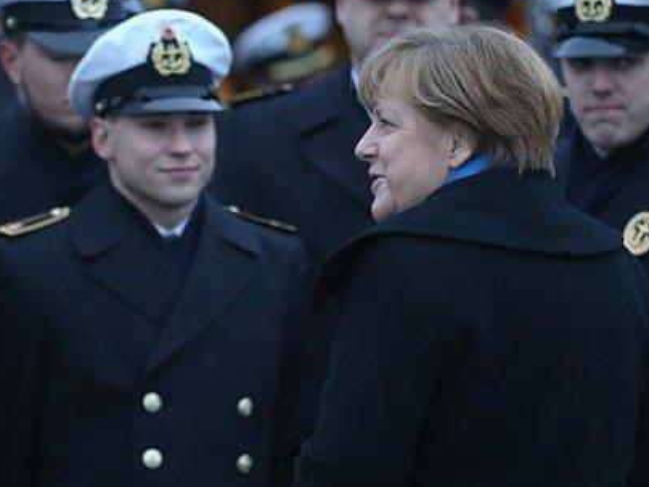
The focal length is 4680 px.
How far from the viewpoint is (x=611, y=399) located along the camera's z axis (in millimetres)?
6790

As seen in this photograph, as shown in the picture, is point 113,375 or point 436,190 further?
point 113,375

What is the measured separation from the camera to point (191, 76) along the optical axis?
9293mm

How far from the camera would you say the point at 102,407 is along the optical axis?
29.2 feet

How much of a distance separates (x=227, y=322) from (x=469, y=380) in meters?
2.47

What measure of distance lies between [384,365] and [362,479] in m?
0.16

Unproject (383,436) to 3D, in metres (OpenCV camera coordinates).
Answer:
(0.08, 0.27, 6.54)

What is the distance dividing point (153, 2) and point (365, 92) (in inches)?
336

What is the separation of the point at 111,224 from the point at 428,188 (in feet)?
7.63

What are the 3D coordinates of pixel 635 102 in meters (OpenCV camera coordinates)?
(0.65, -0.30, 9.85)

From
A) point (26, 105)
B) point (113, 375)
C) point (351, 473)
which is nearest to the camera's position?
point (351, 473)

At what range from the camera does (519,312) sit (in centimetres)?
663

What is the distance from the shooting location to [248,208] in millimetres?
10350

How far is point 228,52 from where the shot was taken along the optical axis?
31.6 feet

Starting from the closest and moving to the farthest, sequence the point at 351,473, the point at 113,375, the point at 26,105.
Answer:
the point at 351,473
the point at 113,375
the point at 26,105

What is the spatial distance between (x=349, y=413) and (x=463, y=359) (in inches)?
7.1

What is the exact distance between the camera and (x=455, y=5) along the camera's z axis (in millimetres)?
10554

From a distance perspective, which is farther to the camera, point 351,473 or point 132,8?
point 132,8

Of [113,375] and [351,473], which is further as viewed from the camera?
[113,375]

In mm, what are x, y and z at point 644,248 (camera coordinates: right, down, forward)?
(652, 10, 9537)

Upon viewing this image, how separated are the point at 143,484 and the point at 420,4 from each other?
189 cm

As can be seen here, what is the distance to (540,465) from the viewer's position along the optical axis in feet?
21.8

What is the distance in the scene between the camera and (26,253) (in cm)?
911
